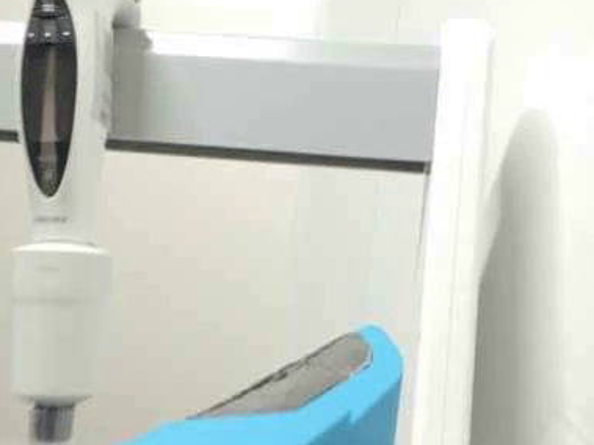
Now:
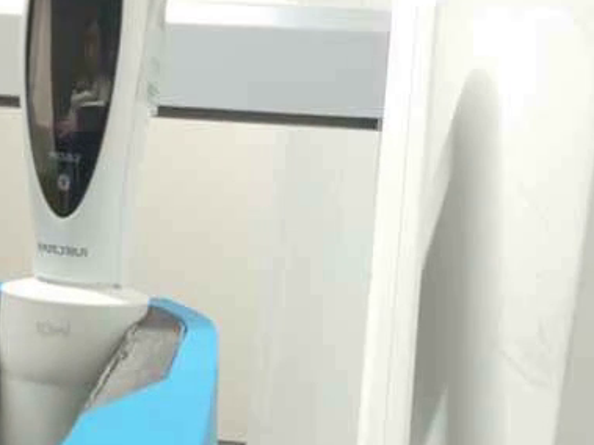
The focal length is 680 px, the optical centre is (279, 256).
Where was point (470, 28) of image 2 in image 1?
[522, 65]
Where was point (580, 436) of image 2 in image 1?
out of view
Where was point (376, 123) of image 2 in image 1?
[424, 166]
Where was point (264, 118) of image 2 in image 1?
[301, 157]
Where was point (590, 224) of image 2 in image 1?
out of view
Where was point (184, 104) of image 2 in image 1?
[216, 141]
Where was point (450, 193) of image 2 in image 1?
[498, 239]
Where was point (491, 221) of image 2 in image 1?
[548, 272]
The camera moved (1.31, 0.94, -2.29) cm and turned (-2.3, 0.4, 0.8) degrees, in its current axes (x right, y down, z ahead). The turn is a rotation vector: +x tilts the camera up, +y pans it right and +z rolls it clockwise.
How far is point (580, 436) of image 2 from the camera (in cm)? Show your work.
Same point in image 1: out of view, so can't triangulate
Depth ≈ 26.8 cm
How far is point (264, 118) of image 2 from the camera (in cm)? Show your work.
Same point in image 1: (301, 157)
Lens distortion: small
Corrected for the turn = (301, 157) rotated by (2.3, -0.4, -0.8) degrees = (295, 129)
Shift in x = 295 − 264 = 31 px
Pixels from centre = 295 − 279 = 16 px
Depth = (focal length × move right − pixels from centre × move ahead) ÷ shift = (680 × 1.31 − 16 × (-2.29)) ÷ 31 = (890.8 − (-36.64)) ÷ 31 = 927.44 ÷ 31 = 29.9 cm
